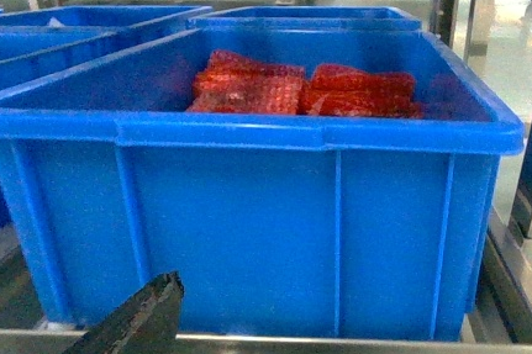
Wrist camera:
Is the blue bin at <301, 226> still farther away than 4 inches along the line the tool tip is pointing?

yes

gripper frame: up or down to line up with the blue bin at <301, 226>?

down

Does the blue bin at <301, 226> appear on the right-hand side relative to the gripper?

no

